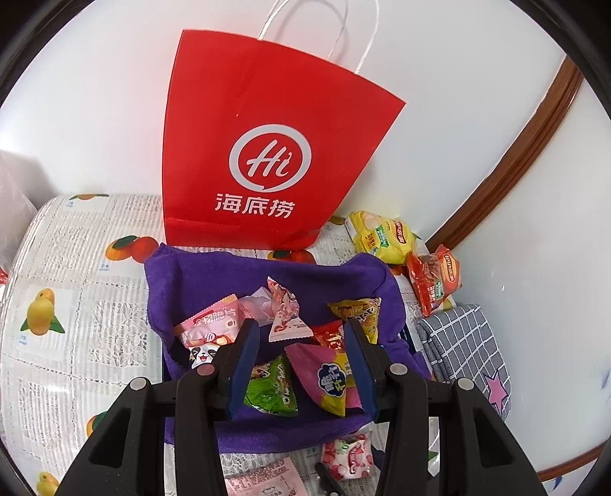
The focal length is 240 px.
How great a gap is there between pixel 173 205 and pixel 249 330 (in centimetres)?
21.1

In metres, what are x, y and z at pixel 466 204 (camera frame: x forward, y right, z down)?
(0.534, 0.472, -0.173)

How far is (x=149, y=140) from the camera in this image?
25.6 centimetres

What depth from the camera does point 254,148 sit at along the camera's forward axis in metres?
0.21

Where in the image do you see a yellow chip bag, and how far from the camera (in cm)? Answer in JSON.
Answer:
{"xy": [381, 236], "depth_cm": 41.3}

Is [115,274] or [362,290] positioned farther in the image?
[362,290]

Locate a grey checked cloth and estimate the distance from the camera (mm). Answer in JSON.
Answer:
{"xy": [465, 351], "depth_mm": 363}

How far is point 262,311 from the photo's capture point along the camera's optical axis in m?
0.27

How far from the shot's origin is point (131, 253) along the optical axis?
260mm

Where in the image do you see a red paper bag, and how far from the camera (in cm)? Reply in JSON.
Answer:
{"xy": [267, 152], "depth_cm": 21.3}

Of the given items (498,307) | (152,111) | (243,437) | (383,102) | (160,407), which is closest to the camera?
(160,407)

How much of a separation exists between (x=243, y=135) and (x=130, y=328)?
0.782ft

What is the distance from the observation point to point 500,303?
46.3 centimetres

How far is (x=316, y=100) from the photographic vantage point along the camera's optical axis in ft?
0.57

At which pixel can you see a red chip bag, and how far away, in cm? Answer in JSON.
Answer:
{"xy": [435, 282], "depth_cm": 40.7}

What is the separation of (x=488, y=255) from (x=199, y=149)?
70.8cm

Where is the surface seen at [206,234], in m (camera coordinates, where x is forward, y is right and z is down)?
(0.293, -0.126, -0.041)

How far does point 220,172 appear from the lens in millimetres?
221

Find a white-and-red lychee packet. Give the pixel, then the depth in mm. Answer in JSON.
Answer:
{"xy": [346, 457], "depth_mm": 194}

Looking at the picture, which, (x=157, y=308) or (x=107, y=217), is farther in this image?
(x=107, y=217)

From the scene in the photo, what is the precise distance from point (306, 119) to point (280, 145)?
0.123 feet

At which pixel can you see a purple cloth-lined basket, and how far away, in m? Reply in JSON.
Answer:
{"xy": [183, 274], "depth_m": 0.249}

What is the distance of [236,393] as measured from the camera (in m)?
0.07
